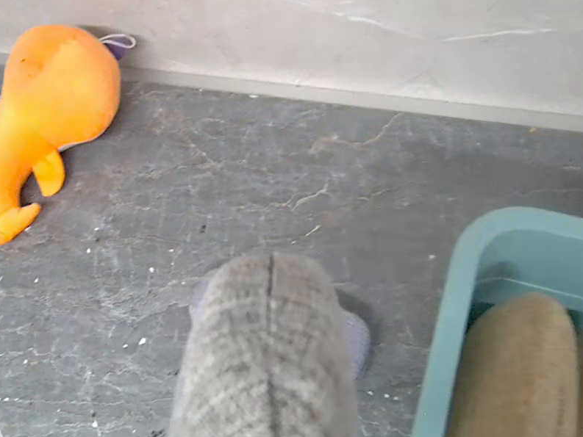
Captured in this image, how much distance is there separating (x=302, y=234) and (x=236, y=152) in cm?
12.1

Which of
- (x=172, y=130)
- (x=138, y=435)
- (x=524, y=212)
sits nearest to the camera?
(x=524, y=212)

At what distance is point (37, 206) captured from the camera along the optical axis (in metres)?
0.497

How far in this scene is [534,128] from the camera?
0.541 meters

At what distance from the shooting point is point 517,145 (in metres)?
0.530

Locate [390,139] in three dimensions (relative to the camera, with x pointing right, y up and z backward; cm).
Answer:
(10.1, 7.5, -54.2)

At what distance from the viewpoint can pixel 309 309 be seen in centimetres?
8.4

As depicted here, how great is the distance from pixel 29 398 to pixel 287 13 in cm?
43.2

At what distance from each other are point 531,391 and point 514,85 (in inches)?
15.83

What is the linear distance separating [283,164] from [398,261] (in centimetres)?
15.4

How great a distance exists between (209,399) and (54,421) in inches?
16.13

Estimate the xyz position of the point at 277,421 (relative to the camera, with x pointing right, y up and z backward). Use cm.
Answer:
(-0.2, -2.8, -7.0)

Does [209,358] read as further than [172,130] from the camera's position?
No

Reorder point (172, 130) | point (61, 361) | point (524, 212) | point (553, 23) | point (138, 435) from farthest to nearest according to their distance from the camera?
point (172, 130)
point (553, 23)
point (61, 361)
point (138, 435)
point (524, 212)

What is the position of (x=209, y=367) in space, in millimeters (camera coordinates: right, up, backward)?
(-13, -22, -76)

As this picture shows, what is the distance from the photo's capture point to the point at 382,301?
0.450 metres

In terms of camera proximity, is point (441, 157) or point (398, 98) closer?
point (441, 157)

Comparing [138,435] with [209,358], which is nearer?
[209,358]

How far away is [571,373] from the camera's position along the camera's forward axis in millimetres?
232

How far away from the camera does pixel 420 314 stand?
1.451 feet

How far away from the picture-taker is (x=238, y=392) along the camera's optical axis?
0.236 ft

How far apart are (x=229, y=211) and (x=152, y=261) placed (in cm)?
9.1

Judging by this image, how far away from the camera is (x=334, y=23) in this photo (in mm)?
534
